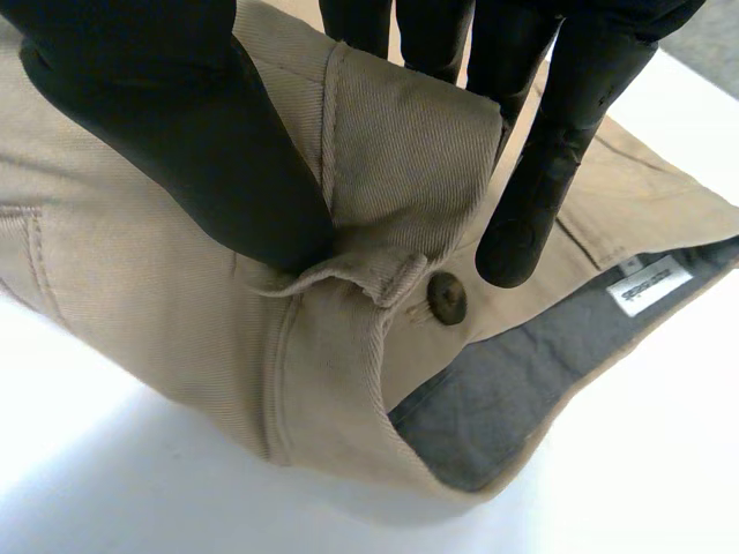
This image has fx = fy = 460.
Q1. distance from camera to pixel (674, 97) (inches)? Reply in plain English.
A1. Seen from the camera, pixel (674, 97) lies at a depth of 18.3 in.

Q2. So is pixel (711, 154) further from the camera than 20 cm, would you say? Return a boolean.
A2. true

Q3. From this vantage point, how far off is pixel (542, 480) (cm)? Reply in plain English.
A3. The distance from the camera to pixel (542, 480) is 15.2 cm.

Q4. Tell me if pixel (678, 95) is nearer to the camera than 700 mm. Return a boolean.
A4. true

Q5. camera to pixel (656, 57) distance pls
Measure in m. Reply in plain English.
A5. Measured from the camera, pixel (656, 57) is 0.548 m away.

